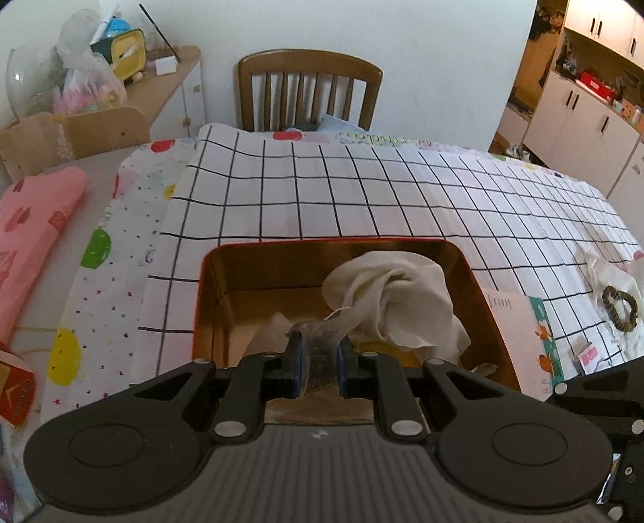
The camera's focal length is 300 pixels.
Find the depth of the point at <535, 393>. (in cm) about 17.4 cm
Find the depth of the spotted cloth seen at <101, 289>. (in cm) about 22.1 cm
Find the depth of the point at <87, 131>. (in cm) about 33.6 cm
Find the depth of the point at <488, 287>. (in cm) about 26.7 cm
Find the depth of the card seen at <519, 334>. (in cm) about 20.8 cm
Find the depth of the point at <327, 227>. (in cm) about 29.4 cm
